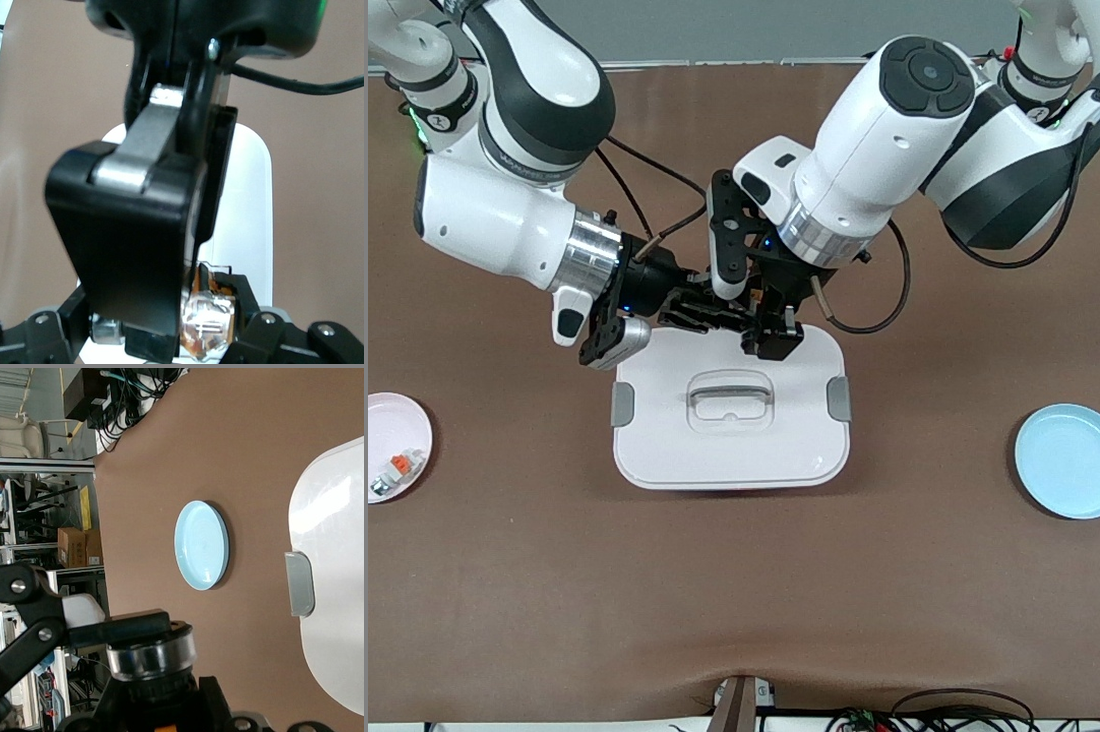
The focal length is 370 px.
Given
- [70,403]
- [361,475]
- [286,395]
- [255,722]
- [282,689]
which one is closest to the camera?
[255,722]

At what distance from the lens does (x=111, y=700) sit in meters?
0.134

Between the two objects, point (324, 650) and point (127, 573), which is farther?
point (127, 573)

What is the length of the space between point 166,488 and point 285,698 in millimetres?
543

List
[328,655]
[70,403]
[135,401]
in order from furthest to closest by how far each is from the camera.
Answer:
[70,403], [135,401], [328,655]

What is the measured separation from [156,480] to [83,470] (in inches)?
19.65

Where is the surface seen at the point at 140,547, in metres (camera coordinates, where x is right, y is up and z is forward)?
(-0.122, 0.006, 1.069)

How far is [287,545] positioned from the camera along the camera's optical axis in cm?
57.8

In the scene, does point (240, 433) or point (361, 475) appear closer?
point (361, 475)

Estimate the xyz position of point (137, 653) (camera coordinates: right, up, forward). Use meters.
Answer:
(-0.016, -0.037, 0.132)

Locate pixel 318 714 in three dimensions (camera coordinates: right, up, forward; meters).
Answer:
(0.209, -0.252, 0.548)

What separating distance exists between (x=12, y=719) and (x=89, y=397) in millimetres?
1074

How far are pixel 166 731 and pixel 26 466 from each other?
130.4 centimetres

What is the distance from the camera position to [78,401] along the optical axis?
43.17 inches

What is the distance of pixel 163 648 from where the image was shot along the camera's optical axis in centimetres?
13.3

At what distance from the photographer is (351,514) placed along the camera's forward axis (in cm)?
31.3

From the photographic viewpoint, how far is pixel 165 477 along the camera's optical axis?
2.970 ft

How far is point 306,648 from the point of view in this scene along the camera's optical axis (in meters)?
0.362

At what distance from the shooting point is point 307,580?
354 millimetres

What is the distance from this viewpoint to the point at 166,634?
0.450ft

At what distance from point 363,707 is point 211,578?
45.3cm

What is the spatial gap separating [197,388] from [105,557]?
745 mm

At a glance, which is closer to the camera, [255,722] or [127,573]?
[255,722]
